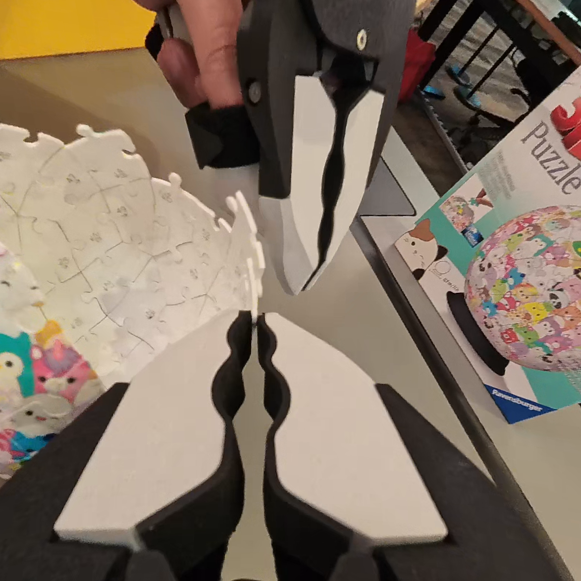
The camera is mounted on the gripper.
**Question:** Give me the range from the camera to the spot at pixel (294, 540). Give it in metres.
**Answer:** Seen from the camera, the spot at pixel (294, 540) lies at a depth of 0.066 meters.

**Question:** Find the depth of the spot at pixel (356, 305). Give it in metres.
**Answer:** The estimated depth of the spot at pixel (356, 305) from the camera is 0.330 meters.

**Question:** is the spot at pixel (347, 346) closer than 0.7 meters to the camera
(Y/N)
**Answer:** Y

**Question:** Based on this photo, what's the distance between the spot at pixel (565, 437) and the spot at pixel (347, 346)? Give it in metres.
**Answer:** The 3D distance between the spot at pixel (565, 437) and the spot at pixel (347, 346) comes to 0.236 meters.

**Question:** Where along the depth axis is the spot at pixel (152, 2), counting from the camera? Give it in metres.
**Answer:** The spot at pixel (152, 2) has a depth from the camera of 0.196 meters.

**Question:** how far is the spot at pixel (294, 540) from the spot at pixel (356, 305) in real life
Give it in metres.
**Answer:** From the spot at pixel (356, 305) to the spot at pixel (294, 540) it is 0.270 meters.

**Question:** How far away does the spot at pixel (565, 437) sit from the point where this was shot? Give it in metres.
**Answer:** Judging by eye, the spot at pixel (565, 437) is 0.368 meters from the camera.

**Question:** What's the depth to the spot at pixel (307, 305)? Give it in metres.
**Answer:** From the lens, the spot at pixel (307, 305) is about 0.302 meters away.

